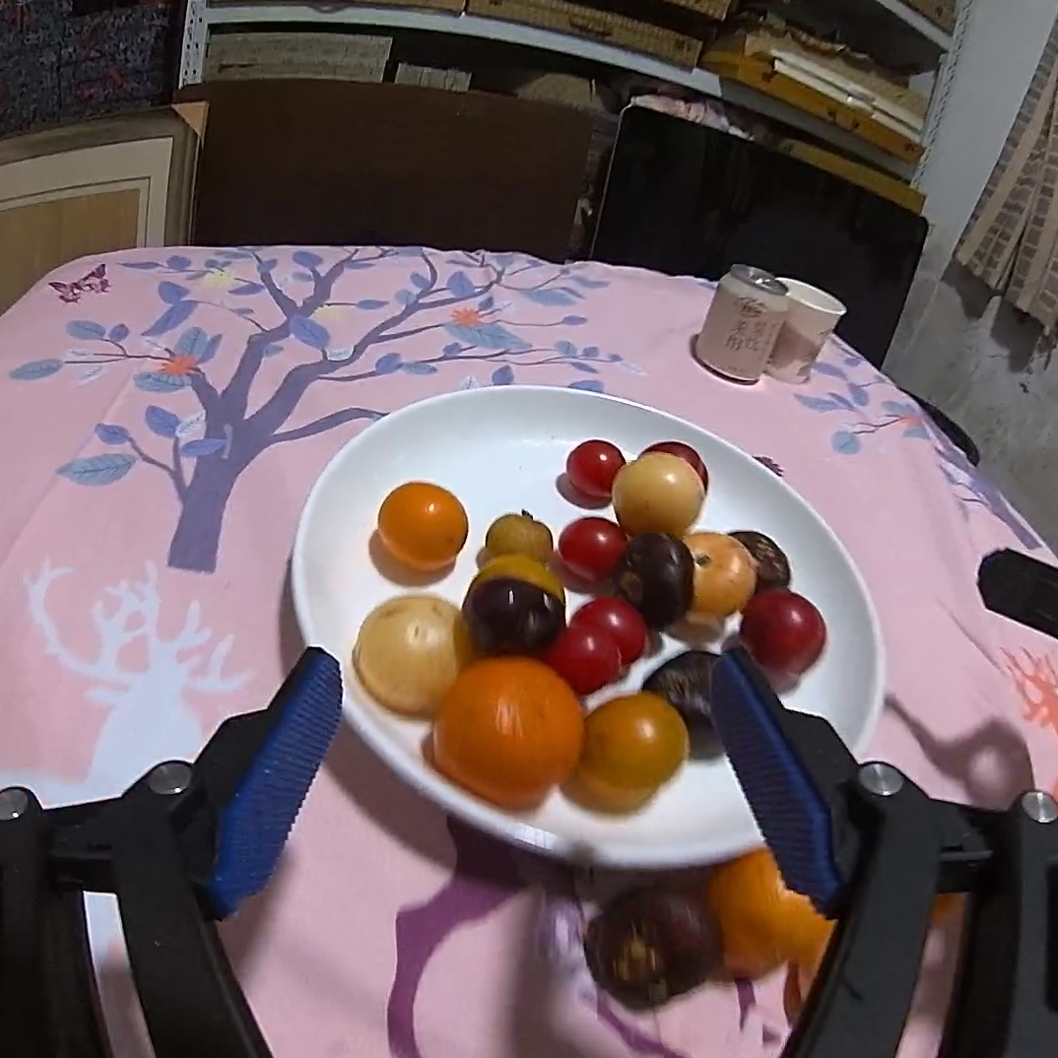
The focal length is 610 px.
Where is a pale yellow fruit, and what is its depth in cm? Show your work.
Location: (658, 489)
Endpoints: (611, 491), (706, 497)
Size in the image = sqrt((706 - 611)^2 + (497 - 491)^2) = 95 px
Real size ≈ 4.2 cm
Depth = focal length * real size / size in the image = 610 * 4.2 / 95 = 27.0 cm
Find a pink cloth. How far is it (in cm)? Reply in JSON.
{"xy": [40, 545], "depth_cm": 20.7}
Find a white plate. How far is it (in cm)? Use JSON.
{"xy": [493, 435], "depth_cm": 32.1}
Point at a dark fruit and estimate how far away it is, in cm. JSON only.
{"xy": [513, 614], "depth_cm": 18.0}
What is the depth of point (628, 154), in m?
1.115
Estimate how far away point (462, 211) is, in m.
1.188
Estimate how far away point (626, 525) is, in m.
0.258
